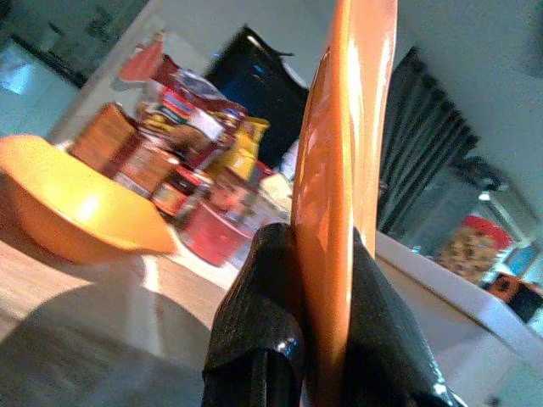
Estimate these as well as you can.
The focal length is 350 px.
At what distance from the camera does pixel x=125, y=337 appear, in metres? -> 0.27 m
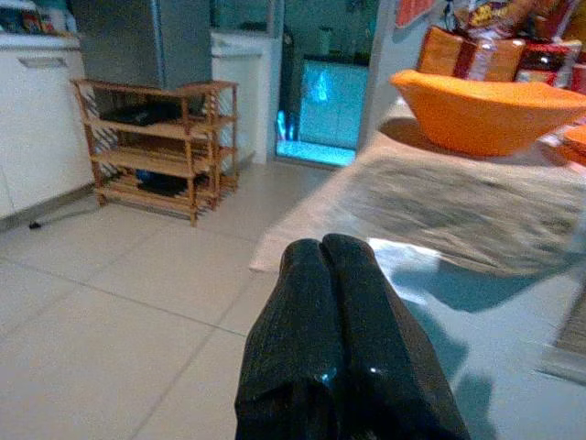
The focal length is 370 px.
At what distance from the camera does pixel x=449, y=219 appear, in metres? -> 0.32 m
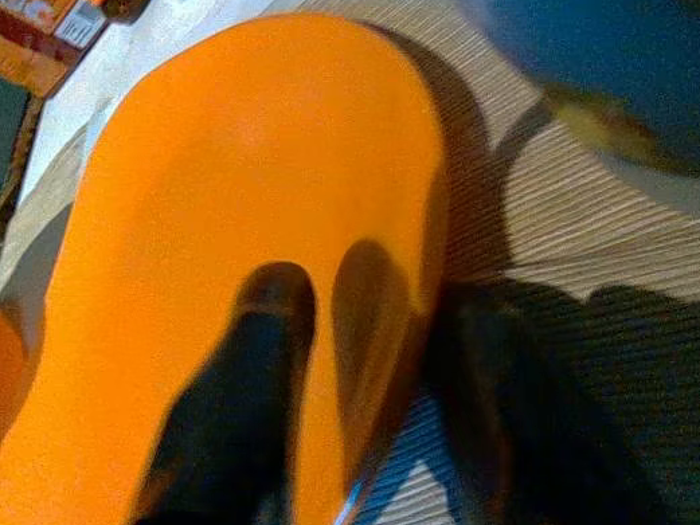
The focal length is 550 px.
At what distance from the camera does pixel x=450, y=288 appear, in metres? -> 0.10 m
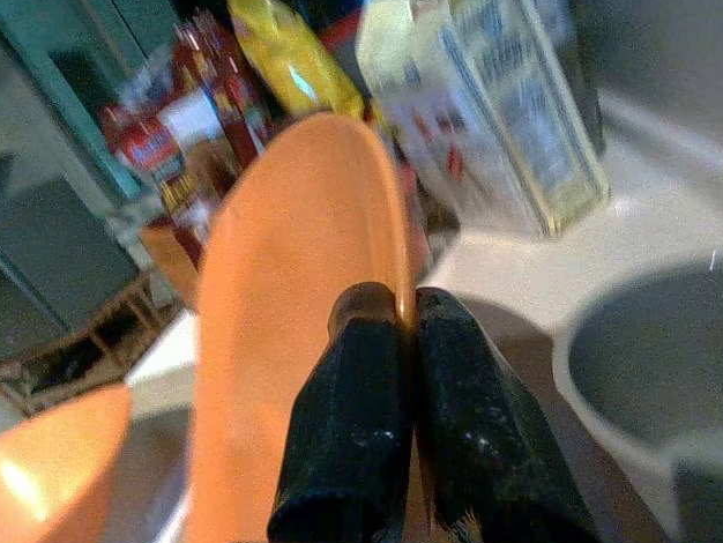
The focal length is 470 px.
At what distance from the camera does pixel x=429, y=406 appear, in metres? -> 0.06 m
